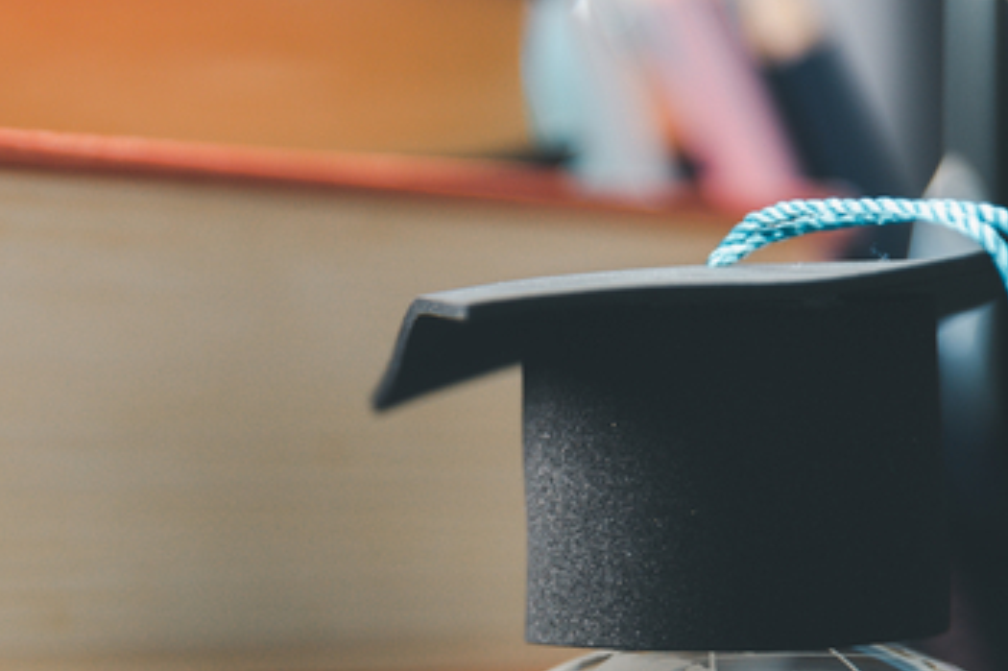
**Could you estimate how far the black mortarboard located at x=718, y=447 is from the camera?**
358 mm.

